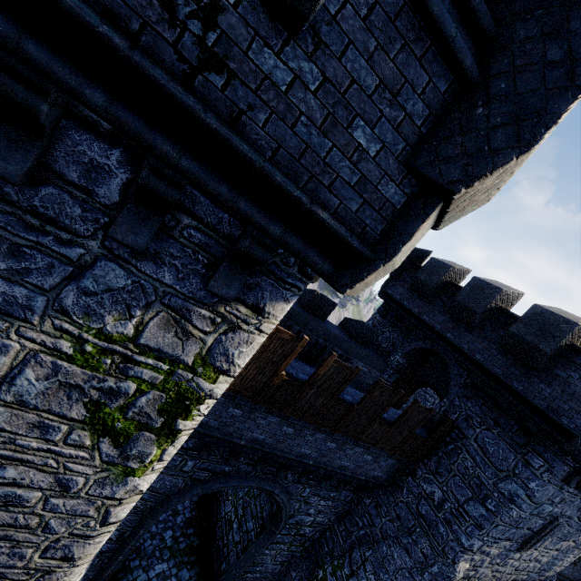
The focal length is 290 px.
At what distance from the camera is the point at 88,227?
2682 mm

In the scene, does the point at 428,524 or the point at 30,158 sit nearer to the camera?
the point at 30,158

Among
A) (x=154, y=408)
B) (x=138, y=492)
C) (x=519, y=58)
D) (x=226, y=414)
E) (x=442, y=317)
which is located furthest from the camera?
(x=442, y=317)

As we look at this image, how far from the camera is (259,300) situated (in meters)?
3.46

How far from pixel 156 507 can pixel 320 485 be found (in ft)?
18.3

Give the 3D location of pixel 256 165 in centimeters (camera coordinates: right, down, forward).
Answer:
(-27, -100, 234)

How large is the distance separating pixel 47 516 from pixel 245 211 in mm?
4979

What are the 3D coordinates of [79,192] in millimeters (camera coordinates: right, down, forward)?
(-1853, -865, 2551)

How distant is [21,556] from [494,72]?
26.7 feet

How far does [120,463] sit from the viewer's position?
393cm

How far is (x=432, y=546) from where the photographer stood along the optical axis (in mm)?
9531

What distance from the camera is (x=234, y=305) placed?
3402mm

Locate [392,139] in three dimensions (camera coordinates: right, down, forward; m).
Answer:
(0.91, -1.35, 2.60)

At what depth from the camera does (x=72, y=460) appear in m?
3.70

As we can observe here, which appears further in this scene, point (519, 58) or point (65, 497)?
point (65, 497)

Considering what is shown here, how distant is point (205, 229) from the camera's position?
2.96 meters

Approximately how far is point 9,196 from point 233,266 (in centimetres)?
194

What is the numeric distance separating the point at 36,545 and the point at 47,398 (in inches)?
107

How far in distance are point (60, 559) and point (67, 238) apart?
16.6 feet

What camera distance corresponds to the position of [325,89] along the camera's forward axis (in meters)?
2.29

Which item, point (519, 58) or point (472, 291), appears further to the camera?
point (472, 291)

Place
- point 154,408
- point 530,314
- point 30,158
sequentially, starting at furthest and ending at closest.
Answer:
point 530,314, point 154,408, point 30,158

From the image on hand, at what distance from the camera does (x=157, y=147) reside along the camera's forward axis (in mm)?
2215
